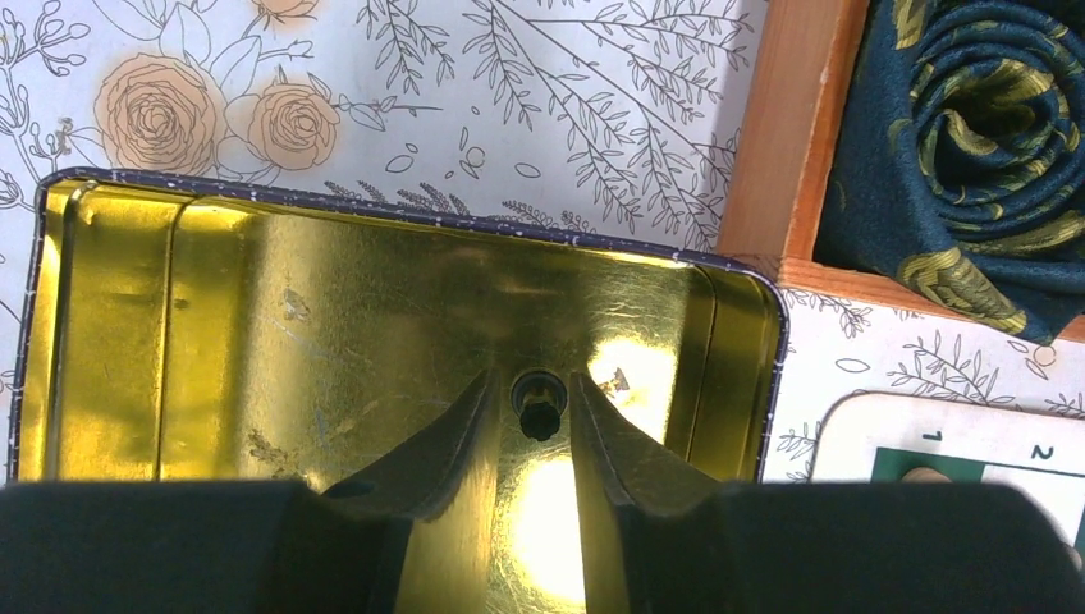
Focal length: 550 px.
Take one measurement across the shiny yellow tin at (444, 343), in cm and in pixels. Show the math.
Actual span ≈ 16.6 cm
Opposite edges: (28, 322), (778, 361)
Span in the image = √((778 − 28)² + (361 − 322)²) = 751 px
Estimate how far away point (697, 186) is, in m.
0.172
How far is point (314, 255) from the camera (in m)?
0.168
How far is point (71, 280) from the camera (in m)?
0.127
